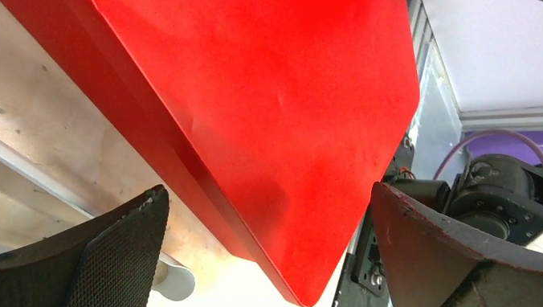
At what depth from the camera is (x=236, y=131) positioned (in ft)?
0.467

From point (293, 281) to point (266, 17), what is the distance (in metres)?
0.127

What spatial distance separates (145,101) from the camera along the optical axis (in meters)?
0.122

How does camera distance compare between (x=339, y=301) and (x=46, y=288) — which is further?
(x=339, y=301)

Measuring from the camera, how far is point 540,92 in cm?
58.8

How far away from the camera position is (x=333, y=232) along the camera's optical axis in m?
0.198

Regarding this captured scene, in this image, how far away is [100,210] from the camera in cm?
16.6

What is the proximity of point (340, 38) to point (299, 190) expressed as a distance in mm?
88

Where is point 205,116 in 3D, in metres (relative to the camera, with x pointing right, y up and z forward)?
(-0.025, 0.014, 0.131)

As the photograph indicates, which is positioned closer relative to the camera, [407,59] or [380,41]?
[380,41]

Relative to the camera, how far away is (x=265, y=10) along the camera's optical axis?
0.488 feet

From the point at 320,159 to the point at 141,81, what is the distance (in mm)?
102

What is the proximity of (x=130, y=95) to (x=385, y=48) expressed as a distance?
16.9cm

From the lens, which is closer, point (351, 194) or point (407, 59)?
point (351, 194)

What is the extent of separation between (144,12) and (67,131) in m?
0.076

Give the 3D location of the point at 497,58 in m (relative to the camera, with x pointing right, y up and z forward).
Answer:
(0.368, 0.155, 0.558)

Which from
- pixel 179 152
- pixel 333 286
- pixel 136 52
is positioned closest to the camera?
pixel 136 52

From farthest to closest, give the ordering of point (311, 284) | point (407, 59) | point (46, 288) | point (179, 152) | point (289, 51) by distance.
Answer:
point (407, 59), point (311, 284), point (289, 51), point (179, 152), point (46, 288)

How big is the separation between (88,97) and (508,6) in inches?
21.82

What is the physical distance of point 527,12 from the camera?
476 millimetres

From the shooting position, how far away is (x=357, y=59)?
207 mm

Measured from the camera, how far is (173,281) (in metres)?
0.179

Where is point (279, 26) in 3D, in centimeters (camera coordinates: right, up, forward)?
(0.3, 5.8, 15.6)
